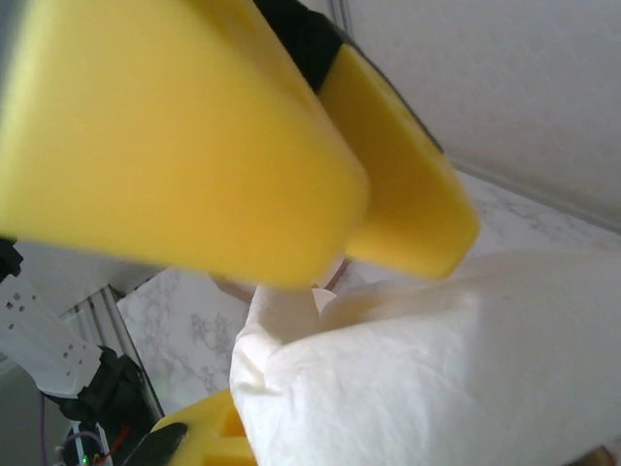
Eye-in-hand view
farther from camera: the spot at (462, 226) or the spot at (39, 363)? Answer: spot at (39, 363)
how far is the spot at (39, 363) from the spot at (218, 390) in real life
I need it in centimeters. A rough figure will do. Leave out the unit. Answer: 25
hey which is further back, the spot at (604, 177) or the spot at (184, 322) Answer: spot at (184, 322)
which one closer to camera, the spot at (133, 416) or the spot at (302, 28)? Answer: spot at (302, 28)
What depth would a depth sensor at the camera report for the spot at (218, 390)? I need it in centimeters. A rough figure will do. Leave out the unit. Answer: 59
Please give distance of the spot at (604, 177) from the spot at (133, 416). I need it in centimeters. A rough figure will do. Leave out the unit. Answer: 81
